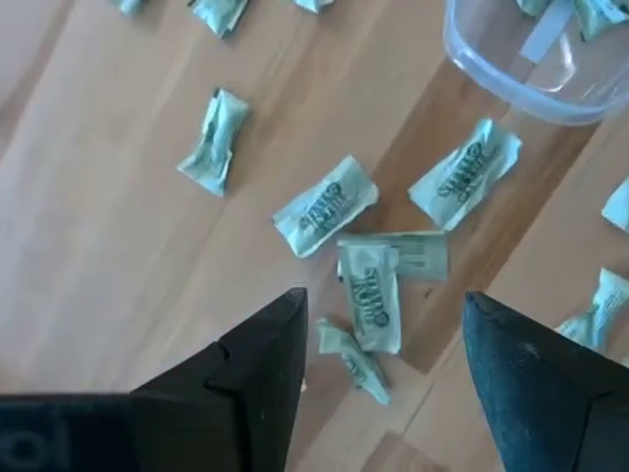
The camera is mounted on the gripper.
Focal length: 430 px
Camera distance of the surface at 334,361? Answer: 25 centimetres
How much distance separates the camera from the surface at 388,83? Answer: 24 centimetres
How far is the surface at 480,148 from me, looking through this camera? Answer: 22 centimetres
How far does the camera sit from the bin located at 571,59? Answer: 21 centimetres
